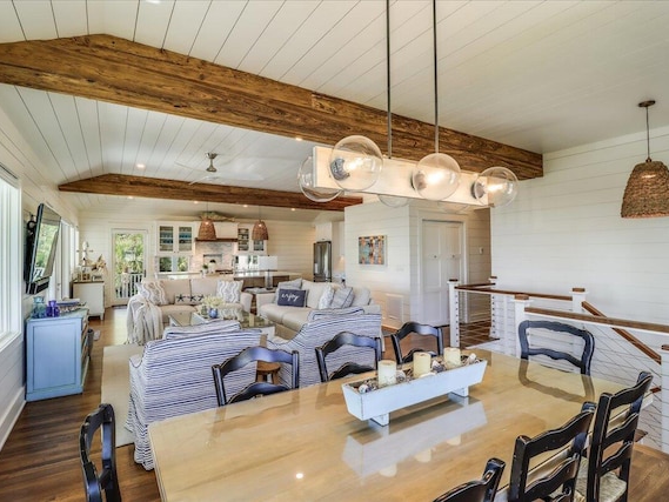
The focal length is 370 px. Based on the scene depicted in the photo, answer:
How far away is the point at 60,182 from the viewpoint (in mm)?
6239

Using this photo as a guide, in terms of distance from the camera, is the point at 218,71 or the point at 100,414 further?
the point at 218,71

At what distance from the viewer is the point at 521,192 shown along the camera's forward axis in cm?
571

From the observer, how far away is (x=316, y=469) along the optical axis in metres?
1.27

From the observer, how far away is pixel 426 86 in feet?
9.99

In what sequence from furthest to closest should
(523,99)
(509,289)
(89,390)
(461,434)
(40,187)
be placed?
(509,289) > (40,187) > (89,390) > (523,99) > (461,434)

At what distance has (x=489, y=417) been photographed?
168 cm

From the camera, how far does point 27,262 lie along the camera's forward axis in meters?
3.81

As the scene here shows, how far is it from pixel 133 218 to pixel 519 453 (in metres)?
11.0

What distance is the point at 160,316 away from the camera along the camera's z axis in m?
6.06

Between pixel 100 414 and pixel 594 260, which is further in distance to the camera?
pixel 594 260

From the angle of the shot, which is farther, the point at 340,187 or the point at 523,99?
the point at 523,99

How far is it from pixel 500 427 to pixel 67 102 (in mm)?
3952

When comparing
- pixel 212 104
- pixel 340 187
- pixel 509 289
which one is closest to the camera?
pixel 340 187

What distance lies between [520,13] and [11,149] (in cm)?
410

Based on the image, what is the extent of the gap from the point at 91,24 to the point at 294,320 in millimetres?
4294

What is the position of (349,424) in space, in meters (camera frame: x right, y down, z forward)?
(0.07, 0.74, 1.60)

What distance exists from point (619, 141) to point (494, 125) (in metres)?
1.86

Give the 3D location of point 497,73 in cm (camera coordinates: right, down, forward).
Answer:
(125, -135, 286)

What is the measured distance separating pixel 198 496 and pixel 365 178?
1630 millimetres

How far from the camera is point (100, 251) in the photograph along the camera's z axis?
985 centimetres

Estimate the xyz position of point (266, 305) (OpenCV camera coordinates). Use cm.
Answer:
(-128, 102, 703)

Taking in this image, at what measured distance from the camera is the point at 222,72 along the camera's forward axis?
2.72m
